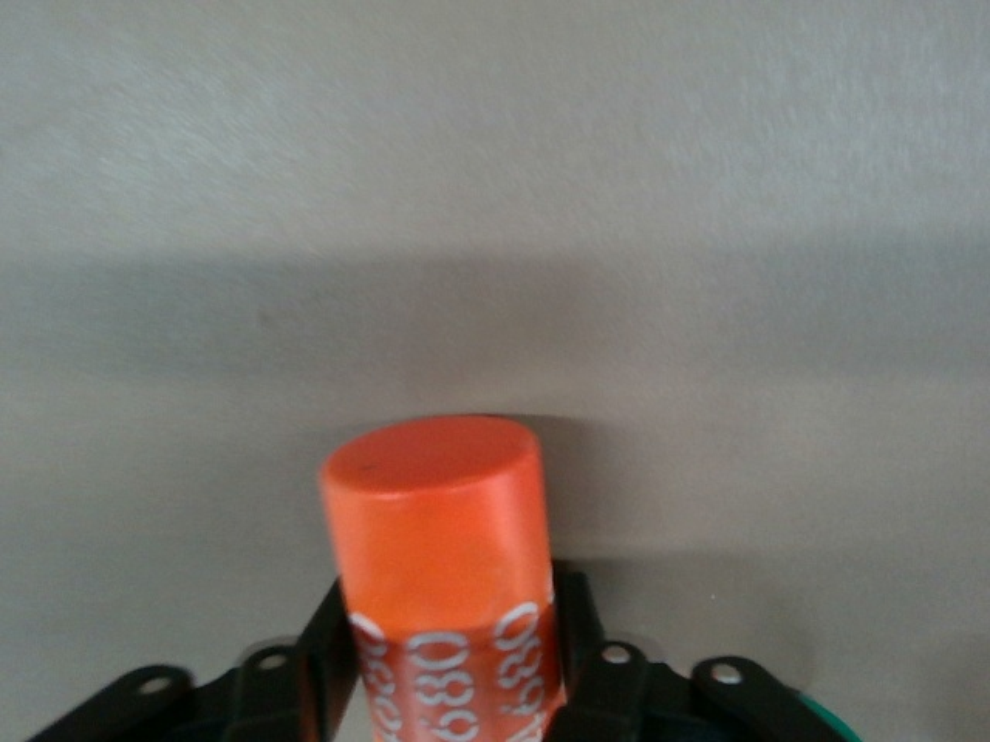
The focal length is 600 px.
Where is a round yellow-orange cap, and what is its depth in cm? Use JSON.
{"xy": [435, 498], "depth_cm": 11.3}
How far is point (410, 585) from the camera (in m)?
0.117
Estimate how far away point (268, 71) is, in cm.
13.1
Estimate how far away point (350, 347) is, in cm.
14.6
